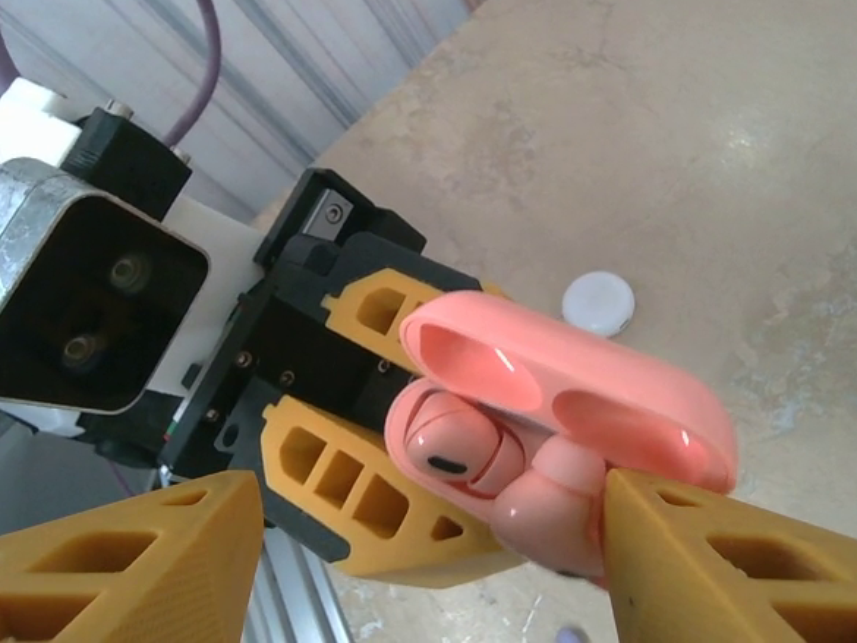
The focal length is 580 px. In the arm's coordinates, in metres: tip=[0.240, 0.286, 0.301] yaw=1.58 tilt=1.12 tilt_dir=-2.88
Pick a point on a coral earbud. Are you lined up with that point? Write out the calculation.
Coral earbud: pixel (454, 444)
Spot straight below the gripper: (473, 516)
Gap right in the picture ≈ 0.001 m
Gap up in the picture ≈ 0.010 m
Picture right, in the arm's axes = (cos(yaw), sin(yaw)) = (cos(1.58), sin(1.58)) = (-0.009, 1.000)
Picture up, in the arm's axes = (-sin(yaw), cos(yaw)) = (-1.000, -0.009)
Move = gap right × picture right + gap up × picture up = 0.001 × (-0.009, 1.000) + 0.010 × (-1.000, -0.009) = (-0.010, 0.001) m
Goal = tip + move = (0.240, 0.286) + (-0.010, 0.001) = (0.230, 0.287) m
Distance to move = √((-0.010)² + 0.001²) = 0.010 m
Lined up (within 0.02 m)? 0.010 < 0.02, so yes
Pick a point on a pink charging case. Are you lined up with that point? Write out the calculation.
Pink charging case: pixel (529, 404)
Spot straight below the gripper: (473, 516)
Gap right in the picture ≈ 0.015 m
Gap up in the picture ≈ 0.016 m
Picture right, in the arm's axes = (cos(yaw), sin(yaw)) = (cos(1.58), sin(1.58)) = (-0.009, 1.000)
Picture up, in the arm's axes = (-sin(yaw), cos(yaw)) = (-1.000, -0.009)
Move = gap right × picture right + gap up × picture up = 0.015 × (-0.009, 1.000) + 0.016 × (-1.000, -0.009) = (-0.016, 0.015) m
Goal = tip + move = (0.240, 0.286) + (-0.016, 0.015) = (0.224, 0.301) m
Distance to move = √((-0.016)² + 0.015²) = 0.022 m
Lined up (within 0.02 m)? 0.022 ≥ 0.02, so no
